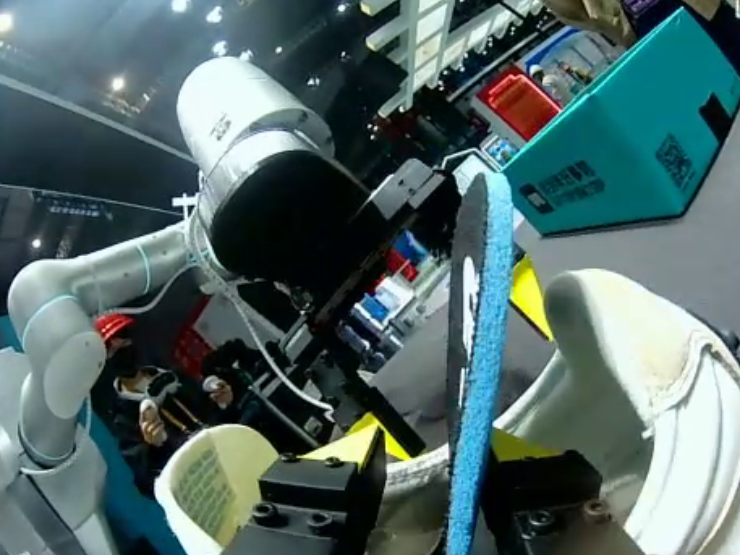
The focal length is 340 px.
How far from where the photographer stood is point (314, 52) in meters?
5.714

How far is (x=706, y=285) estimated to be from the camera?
142 millimetres

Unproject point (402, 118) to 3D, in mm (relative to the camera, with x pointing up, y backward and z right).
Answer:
(3577, -7137, 607)

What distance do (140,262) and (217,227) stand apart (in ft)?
1.631

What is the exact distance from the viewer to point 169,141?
5371 millimetres

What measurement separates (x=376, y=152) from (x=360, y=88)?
1.546 m

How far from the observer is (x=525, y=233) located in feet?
2.283

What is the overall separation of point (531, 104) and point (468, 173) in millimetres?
2169

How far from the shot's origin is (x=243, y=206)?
0.135 metres

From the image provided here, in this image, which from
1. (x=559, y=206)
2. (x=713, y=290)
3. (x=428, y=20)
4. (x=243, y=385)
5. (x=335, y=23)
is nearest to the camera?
(x=713, y=290)

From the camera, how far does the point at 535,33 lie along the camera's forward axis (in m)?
6.202

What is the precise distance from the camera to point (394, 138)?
7.182 meters

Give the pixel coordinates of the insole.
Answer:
(481,337)

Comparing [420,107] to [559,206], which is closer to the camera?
[559,206]

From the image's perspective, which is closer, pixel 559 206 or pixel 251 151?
pixel 251 151

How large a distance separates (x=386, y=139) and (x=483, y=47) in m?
3.540

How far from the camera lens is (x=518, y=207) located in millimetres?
555

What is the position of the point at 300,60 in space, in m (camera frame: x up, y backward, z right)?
(4.232, -5.691, -1.539)
